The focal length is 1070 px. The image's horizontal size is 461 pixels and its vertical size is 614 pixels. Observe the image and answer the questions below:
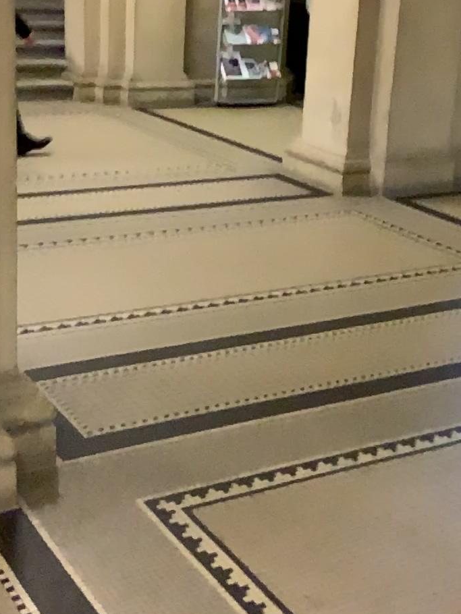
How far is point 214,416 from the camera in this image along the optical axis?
3.72 m

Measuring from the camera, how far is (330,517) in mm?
3124

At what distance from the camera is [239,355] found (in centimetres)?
424

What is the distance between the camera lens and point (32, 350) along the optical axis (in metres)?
4.17

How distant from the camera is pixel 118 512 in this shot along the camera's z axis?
3.08 metres

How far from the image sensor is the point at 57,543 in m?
2.91
